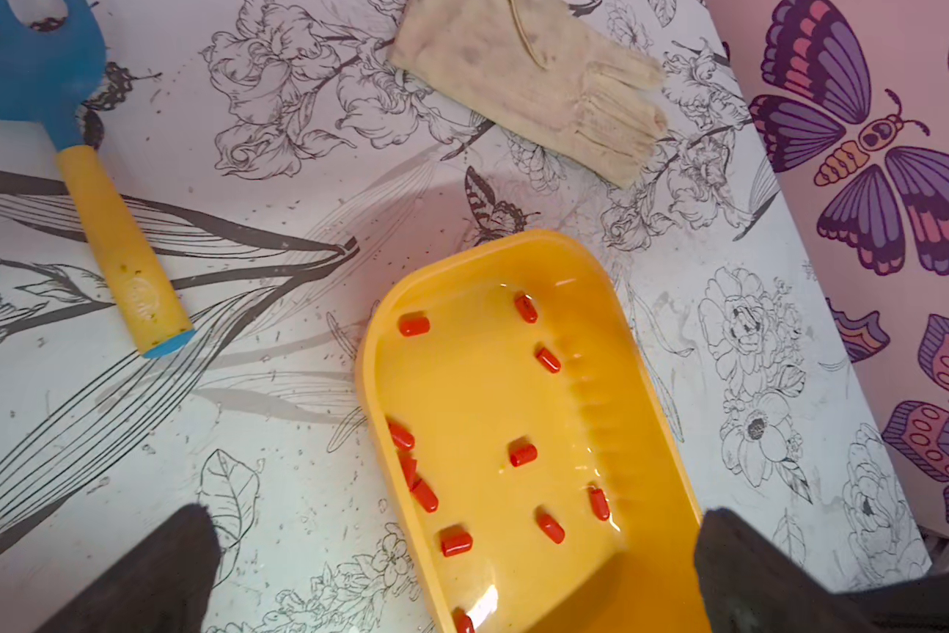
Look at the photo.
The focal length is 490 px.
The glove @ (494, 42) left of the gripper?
No
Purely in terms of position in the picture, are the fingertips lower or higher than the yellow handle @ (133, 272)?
Lower
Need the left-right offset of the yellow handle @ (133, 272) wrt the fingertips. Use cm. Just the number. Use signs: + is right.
-15.4
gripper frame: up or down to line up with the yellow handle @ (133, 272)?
down
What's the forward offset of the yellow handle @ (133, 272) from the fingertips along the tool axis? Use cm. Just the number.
14.3
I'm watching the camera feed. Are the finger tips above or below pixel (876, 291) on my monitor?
Below
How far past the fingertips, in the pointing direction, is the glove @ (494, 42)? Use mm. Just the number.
361
